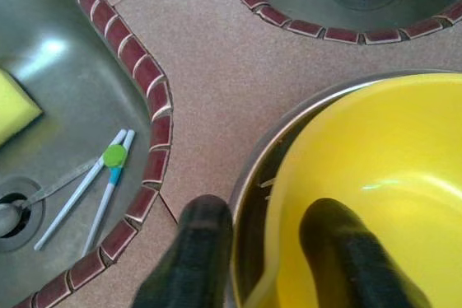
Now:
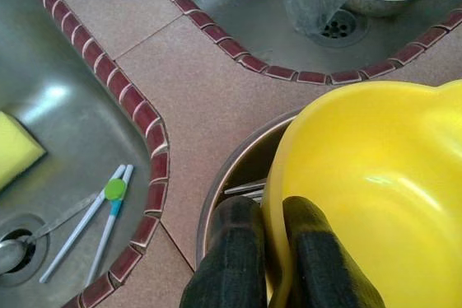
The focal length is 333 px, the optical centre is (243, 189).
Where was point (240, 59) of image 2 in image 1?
[258, 10]
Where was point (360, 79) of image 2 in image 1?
[399, 39]
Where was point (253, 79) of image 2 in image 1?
[273, 34]
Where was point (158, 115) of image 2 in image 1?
[161, 72]
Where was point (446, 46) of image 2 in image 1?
out of view
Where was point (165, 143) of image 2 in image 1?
[168, 105]
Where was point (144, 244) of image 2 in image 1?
[140, 218]
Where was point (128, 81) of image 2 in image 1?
[128, 31]
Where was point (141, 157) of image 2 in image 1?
[143, 122]
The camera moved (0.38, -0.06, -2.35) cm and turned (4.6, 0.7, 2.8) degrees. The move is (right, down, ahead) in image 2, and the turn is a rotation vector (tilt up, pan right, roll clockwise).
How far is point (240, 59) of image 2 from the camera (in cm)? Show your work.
In image 1: (258, 10)
Lens distortion: small
With the camera's turn undone = (258, 10) rotated by (-4.6, -0.7, -2.8) degrees = (246, 43)
Shift in y = 43 - 59 = -16 px
Pixels from centre = 43 - 189 = -146 px
Depth = (focal length · move down - pixels from centre · move ahead) / shift = (333 · (-0.06) - (-146) · (-2.35)) / (-16) = (-19.98 - 343.1) / (-16) = -363.08 / (-16) = 22.7 cm
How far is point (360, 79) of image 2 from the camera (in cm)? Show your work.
In image 1: (399, 39)
Lens distortion: small
With the camera's turn undone = (399, 39) rotated by (-4.6, -0.7, -2.8) degrees = (383, 64)
Shift in x = 383 - 360 = 23 px
Pixels from centre = 383 - 243 = 140 px
Depth = (focal length · move right - pixels from centre · move ahead) / shift = (333 · 0.38 - 140 · (-2.35)) / 23 = (126.54 - (-329)) / 23 = 455.54 / 23 = 19.8 cm
